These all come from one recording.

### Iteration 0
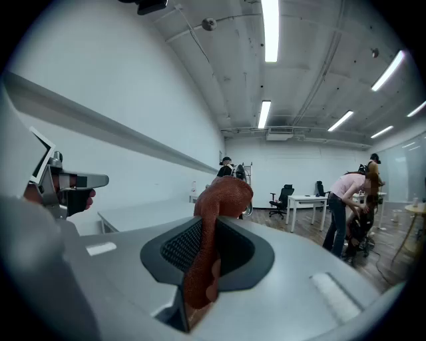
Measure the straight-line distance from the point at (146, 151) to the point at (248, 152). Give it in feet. Approx. 11.3 ft.
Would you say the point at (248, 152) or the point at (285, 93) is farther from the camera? The point at (248, 152).
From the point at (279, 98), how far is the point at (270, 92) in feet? Approx. 1.2 ft.
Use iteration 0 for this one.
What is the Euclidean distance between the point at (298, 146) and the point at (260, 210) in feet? Approx. 9.2 ft.

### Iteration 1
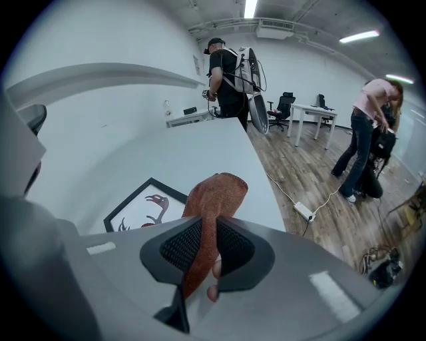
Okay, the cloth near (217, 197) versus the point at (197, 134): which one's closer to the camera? The cloth near (217, 197).
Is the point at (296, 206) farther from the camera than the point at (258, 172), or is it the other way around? The point at (296, 206).
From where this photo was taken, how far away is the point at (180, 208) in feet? Approx. 0.5 ft.
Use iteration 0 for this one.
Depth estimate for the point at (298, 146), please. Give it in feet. Approx. 10.2 ft.
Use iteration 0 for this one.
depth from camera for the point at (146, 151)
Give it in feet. Approx. 3.3 ft.
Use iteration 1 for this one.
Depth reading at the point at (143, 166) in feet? Approx. 0.9 ft.
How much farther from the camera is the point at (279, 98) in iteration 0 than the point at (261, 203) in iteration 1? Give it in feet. 6.0 ft.
